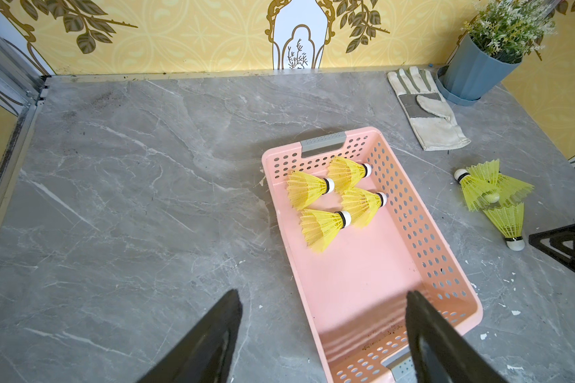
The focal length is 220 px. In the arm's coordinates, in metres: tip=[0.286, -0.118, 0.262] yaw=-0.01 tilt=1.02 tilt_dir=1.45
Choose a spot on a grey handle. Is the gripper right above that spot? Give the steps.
Grey handle: at (329, 142)
Where the gripper would land: (285, 315)
Gap right in the picture ≈ 0.050 m
Gap up in the picture ≈ 0.229 m
Picture right, in the arm's axes = (cos(yaw), sin(yaw)) = (cos(-0.01), sin(-0.01)) = (1.000, -0.010)
Picture up, in the arm's axes = (-sin(yaw), cos(yaw)) = (0.010, 1.000)
Move = gap right × picture right + gap up × picture up = 0.050 × (1.000, -0.010) + 0.229 × (0.010, 1.000) = (0.052, 0.229) m
New position = tip + move = (0.286, -0.118) + (0.052, 0.229) = (0.338, 0.111) m
Distance to move = √(0.052² + 0.229²) = 0.235 m
Lined up (within 0.02 m)? 0.235 ≥ 0.02, so no
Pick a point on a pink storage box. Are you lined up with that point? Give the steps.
Pink storage box: at (394, 256)
Where the gripper would land: (285, 315)
Gap right in the picture ≈ 0.174 m
Gap up in the picture ≈ 0.081 m
Picture right, in the arm's axes = (cos(yaw), sin(yaw)) = (cos(-0.01), sin(-0.01)) = (1.000, -0.010)
Picture up, in the arm's axes = (-sin(yaw), cos(yaw)) = (0.010, 1.000)
Move = gap right × picture right + gap up × picture up = 0.174 × (1.000, -0.010) + 0.081 × (0.010, 1.000) = (0.175, 0.079) m
New position = tip + move = (0.286, -0.118) + (0.175, 0.079) = (0.461, -0.039) m
Distance to move = √(0.175² + 0.079²) = 0.192 m
Lined up (within 0.02 m)? 0.192 ≥ 0.02, so no
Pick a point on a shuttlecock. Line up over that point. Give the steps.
Shuttlecock: at (322, 225)
Where the gripper would land: (285, 315)
Gap right in the picture ≈ 0.042 m
Gap up in the picture ≈ 0.104 m
Picture right, in the arm's axes = (cos(yaw), sin(yaw)) = (cos(-0.01), sin(-0.01)) = (1.000, -0.010)
Picture up, in the arm's axes = (-sin(yaw), cos(yaw)) = (0.010, 1.000)
Move = gap right × picture right + gap up × picture up = 0.042 × (1.000, -0.010) + 0.104 × (0.010, 1.000) = (0.043, 0.104) m
New position = tip + move = (0.286, -0.118) + (0.043, 0.104) = (0.329, -0.014) m
Distance to move = √(0.043² + 0.104²) = 0.113 m
Lined up before the move (within 0.02 m)? 0.113 ≥ 0.02, so no
